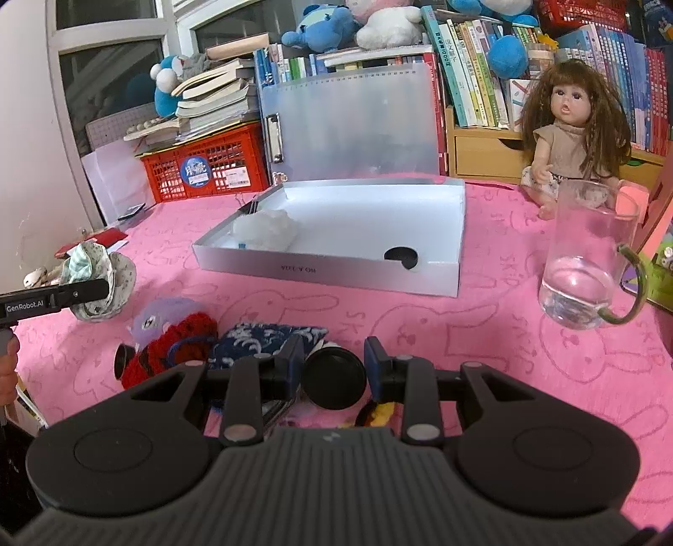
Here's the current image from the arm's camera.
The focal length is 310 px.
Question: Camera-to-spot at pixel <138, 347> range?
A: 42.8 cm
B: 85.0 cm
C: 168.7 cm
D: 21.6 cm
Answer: D

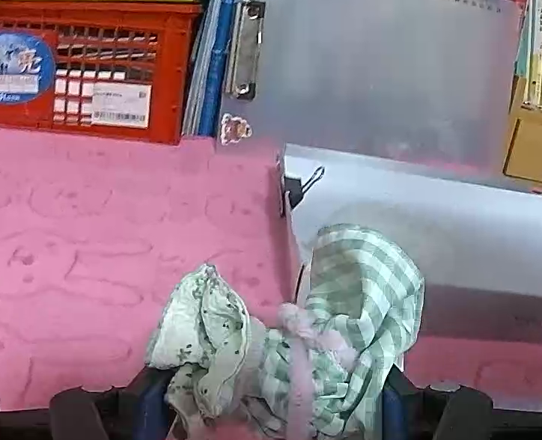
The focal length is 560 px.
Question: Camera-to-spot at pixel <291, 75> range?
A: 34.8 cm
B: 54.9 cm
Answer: B

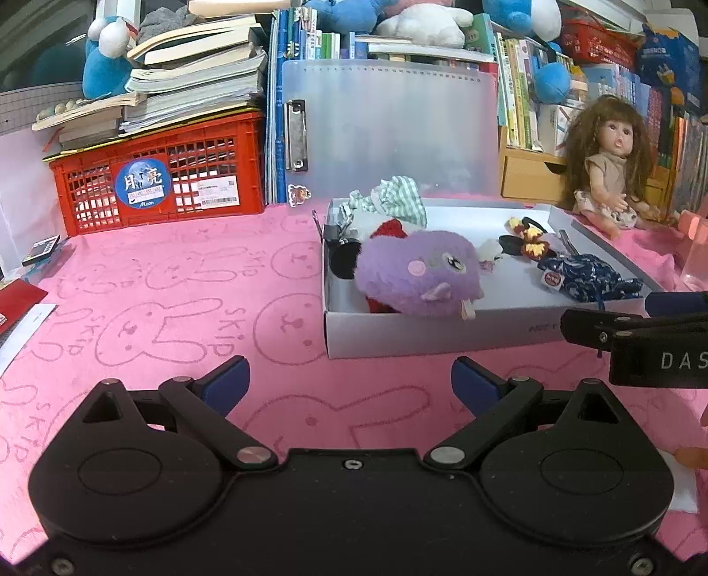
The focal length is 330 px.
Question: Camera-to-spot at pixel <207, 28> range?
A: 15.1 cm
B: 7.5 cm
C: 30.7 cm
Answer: C

